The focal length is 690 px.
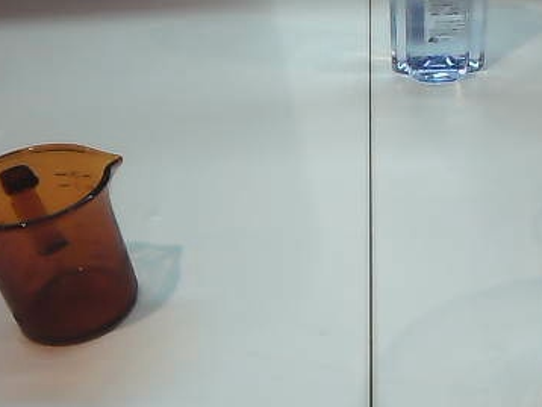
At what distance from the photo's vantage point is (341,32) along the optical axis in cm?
51.5

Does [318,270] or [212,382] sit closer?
[212,382]

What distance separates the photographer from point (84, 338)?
0.935 ft

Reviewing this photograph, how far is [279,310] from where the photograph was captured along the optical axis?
11.22 inches

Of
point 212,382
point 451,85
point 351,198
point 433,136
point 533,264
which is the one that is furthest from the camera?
point 451,85

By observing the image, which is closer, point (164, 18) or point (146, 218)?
point (146, 218)

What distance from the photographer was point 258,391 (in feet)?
0.827

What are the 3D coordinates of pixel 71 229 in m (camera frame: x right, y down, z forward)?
(-0.071, 0.010, 0.259)

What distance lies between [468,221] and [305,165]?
9.9 cm

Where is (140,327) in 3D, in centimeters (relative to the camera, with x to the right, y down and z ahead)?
(-5.4, 5.1, 29.0)

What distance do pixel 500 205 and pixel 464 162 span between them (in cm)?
4.1

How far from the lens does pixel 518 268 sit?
0.284m

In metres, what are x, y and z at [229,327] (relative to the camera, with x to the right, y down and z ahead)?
(-0.017, 0.051, 0.282)

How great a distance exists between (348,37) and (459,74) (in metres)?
0.105

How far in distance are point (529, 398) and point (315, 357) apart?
0.080 meters

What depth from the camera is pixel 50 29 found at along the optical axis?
58.5cm

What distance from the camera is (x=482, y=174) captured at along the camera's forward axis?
1.131 ft

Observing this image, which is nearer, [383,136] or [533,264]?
[533,264]

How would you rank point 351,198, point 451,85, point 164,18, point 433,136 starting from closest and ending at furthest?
point 351,198
point 433,136
point 451,85
point 164,18

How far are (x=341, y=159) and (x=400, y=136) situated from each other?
0.039m

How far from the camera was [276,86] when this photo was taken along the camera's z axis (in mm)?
455

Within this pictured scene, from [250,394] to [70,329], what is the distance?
0.079 metres

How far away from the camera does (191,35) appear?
21.34 inches
